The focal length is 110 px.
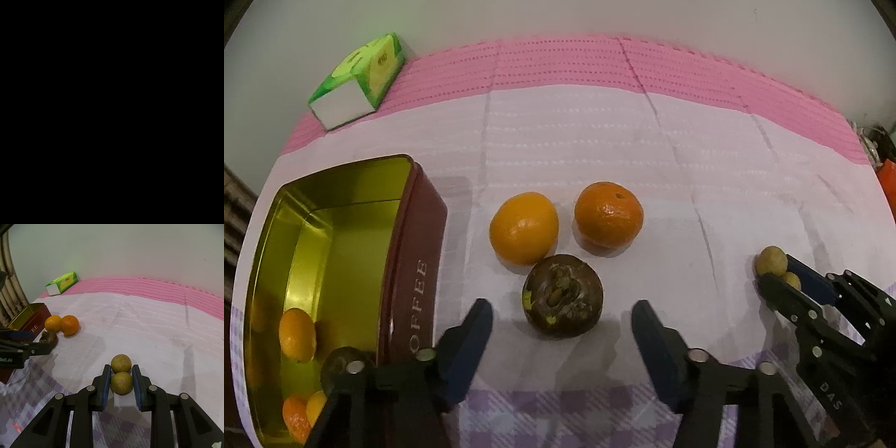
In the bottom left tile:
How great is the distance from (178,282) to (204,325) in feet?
0.709

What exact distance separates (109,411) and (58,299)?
1.309 ft

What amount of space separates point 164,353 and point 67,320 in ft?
0.555

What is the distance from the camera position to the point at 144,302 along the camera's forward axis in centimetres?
23.0

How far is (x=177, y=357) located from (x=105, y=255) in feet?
1.372

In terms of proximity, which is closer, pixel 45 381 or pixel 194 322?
pixel 45 381

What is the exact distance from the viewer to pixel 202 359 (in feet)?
0.365

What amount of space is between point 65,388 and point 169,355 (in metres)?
0.153

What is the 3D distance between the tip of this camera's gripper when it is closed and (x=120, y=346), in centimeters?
4.0

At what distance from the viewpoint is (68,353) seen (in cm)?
16.5

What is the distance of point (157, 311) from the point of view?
20.2 centimetres

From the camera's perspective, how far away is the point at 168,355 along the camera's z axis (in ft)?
0.433

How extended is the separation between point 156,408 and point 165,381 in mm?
67

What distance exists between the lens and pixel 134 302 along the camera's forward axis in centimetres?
23.6

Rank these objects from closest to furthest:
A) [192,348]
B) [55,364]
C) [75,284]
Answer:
[192,348]
[55,364]
[75,284]

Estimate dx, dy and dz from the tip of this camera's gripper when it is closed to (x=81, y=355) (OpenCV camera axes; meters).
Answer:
(-0.059, -0.012, 0.031)

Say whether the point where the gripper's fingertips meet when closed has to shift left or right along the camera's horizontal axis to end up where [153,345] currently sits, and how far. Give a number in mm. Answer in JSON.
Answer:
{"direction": "right", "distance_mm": 49}

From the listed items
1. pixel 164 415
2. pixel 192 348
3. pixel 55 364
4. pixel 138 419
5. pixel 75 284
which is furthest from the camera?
pixel 75 284

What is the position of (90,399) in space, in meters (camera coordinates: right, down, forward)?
(-0.017, 0.047, 0.067)

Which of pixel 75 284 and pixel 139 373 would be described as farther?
pixel 75 284

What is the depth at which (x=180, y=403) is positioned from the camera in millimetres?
52

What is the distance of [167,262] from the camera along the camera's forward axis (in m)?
0.254

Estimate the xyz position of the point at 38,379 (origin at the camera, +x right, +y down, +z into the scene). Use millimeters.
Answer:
(-128, 70, 137)

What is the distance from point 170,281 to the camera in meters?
0.296

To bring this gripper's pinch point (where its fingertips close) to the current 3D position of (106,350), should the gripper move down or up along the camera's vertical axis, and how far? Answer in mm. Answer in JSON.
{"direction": "up", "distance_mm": 21}

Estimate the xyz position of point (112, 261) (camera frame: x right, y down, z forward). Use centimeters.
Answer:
(-0.7, -28.9, 33.9)

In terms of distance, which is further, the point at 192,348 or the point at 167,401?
the point at 192,348
